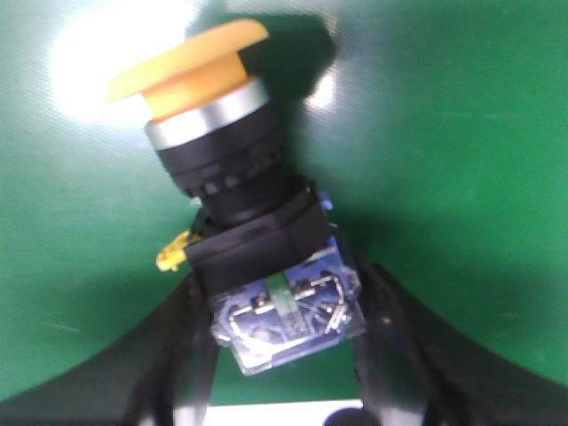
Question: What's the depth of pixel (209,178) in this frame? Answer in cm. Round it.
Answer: 10

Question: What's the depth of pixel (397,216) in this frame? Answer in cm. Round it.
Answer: 13

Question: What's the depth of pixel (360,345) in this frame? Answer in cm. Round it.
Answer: 12

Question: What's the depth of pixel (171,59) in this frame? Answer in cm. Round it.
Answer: 9

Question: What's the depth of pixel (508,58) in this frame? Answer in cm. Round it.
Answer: 12

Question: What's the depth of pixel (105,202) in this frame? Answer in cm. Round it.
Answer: 13

